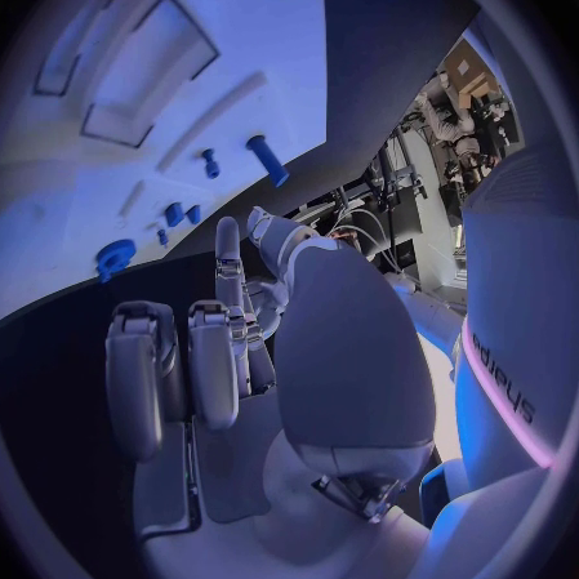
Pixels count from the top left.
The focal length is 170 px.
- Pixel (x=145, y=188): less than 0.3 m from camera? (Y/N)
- Y
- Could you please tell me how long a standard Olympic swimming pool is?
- 50 metres
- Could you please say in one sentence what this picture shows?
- It shows a close fisheye view of a grey robotic hand beside a pale surface with several small blue parts on it.
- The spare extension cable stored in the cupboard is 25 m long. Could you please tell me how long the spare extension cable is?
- 25 m
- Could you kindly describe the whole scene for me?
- A grey robotic hand with jointed fingers fills the middle and lower part of the view, and a white surface with blue parts and dark outlines is at the upper left. On the right is a smooth, pale robot body part with lettering and a glowing pink strip. Cables, equipment and a cluttered area are visible in the background at the upper right.
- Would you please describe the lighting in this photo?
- The scene is fairly dim, with a strong blue-purple tint and dark corners.
